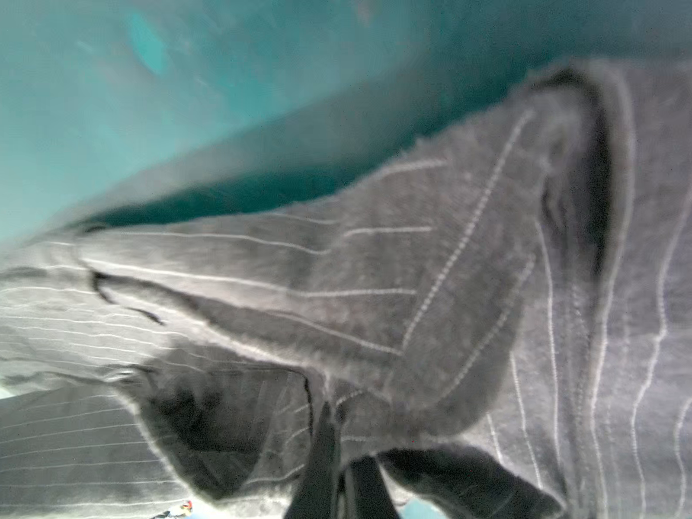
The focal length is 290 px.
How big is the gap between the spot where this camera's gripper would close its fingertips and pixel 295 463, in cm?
4.4

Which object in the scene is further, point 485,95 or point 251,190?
point 251,190

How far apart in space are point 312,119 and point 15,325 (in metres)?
0.31

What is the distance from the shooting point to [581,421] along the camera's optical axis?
94 millimetres

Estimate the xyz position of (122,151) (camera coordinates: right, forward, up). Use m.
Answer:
(-0.089, 0.111, 0.040)

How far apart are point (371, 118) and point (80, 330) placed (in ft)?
0.78

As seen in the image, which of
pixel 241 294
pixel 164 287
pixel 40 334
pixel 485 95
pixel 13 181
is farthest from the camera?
pixel 40 334

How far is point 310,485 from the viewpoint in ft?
0.21

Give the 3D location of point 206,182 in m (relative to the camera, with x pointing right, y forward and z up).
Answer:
(-0.052, 0.107, 0.027)

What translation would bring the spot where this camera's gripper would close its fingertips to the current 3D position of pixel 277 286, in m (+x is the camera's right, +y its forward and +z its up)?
(-0.015, -0.011, 0.041)

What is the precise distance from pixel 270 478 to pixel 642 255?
0.464 feet

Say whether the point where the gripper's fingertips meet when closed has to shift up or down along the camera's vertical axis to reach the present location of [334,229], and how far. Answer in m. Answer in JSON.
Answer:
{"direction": "up", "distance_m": 0.056}

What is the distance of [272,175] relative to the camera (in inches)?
3.80

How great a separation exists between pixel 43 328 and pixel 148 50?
23.9 cm

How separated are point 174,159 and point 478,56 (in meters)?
0.10

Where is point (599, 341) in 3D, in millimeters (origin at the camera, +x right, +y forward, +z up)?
(64, 77, -20)

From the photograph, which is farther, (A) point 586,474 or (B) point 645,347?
(A) point 586,474

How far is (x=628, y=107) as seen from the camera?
2.03 inches

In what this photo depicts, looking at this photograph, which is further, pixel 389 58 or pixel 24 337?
pixel 24 337

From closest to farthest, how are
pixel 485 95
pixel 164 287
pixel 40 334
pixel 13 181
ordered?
pixel 485 95 → pixel 164 287 → pixel 13 181 → pixel 40 334

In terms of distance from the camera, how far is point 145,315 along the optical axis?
6.07 inches

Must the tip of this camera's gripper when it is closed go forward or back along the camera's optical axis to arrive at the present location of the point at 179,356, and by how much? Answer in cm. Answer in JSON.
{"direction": "forward", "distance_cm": 7.9}

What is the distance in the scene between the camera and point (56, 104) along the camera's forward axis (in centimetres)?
10.7

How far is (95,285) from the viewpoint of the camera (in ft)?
0.45

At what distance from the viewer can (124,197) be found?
12.6 centimetres

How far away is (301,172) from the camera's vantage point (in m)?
0.09

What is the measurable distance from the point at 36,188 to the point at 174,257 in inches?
4.35
